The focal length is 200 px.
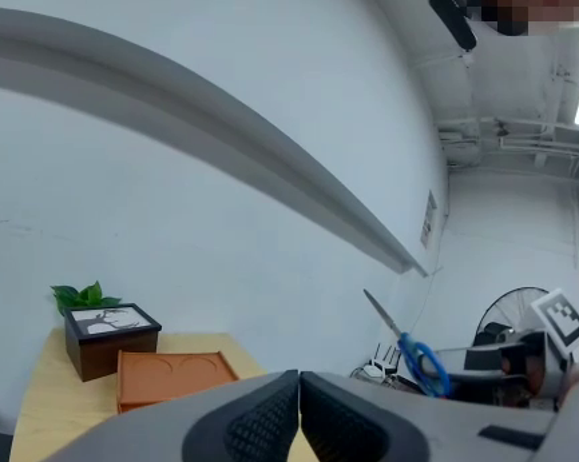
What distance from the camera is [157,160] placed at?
57.4 centimetres

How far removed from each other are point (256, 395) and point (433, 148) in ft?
9.228

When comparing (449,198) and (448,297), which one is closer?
(448,297)

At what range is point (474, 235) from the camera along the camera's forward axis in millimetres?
2213

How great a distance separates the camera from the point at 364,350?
1.657 m

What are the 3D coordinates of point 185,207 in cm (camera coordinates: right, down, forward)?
(-34.4, -8.6, 64.1)

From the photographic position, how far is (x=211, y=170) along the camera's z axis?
0.691m

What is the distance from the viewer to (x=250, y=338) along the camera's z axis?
32.70 inches

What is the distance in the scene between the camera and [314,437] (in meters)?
0.068

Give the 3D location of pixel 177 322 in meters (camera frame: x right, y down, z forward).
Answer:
(-0.413, 0.315, 0.626)

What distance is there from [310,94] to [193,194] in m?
0.587

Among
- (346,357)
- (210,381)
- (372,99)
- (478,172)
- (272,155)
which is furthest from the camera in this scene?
(478,172)

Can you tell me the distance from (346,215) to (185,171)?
2.994 ft

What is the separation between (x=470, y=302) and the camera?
1919 mm

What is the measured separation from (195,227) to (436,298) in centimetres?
296.0

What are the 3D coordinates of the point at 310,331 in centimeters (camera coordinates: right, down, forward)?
(12.7, 60.4, 110.0)

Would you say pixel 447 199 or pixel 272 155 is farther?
pixel 447 199

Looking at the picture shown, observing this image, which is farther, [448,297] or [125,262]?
[448,297]

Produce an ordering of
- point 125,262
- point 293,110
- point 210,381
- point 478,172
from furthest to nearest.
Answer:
1. point 478,172
2. point 293,110
3. point 125,262
4. point 210,381

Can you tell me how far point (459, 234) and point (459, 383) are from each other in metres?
3.211

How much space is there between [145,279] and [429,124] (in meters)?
2.806

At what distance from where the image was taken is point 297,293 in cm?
99.7

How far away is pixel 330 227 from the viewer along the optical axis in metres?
1.126
